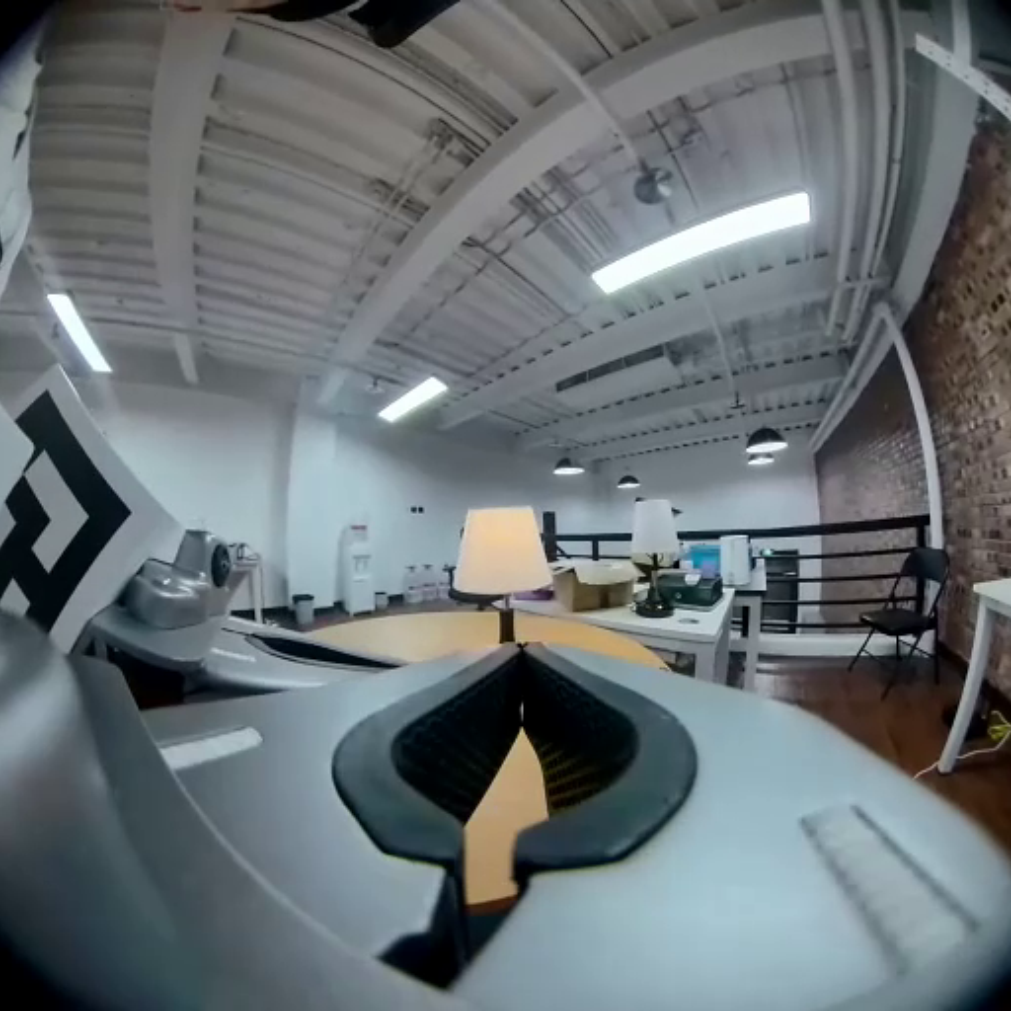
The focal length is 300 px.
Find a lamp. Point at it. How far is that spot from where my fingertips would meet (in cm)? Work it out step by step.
Where the fingertips would meet: at (502, 636), depth ≈ 10.7 cm
Lamp: at (502, 553), depth ≈ 56.6 cm
Forward = object depth − fingertip depth = 56.6 − 10.7 = 45.9 cm
Right of the fingertips ≈ -2.9 cm
Down from the fingertips ≈ 5.8 cm
Distance = √(forward² + right² + down²) = √(45.9² + (-2.9)² + 5.8²) = 46.4 cm
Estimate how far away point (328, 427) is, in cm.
339.0
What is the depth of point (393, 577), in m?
4.061
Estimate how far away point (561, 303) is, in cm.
232.7
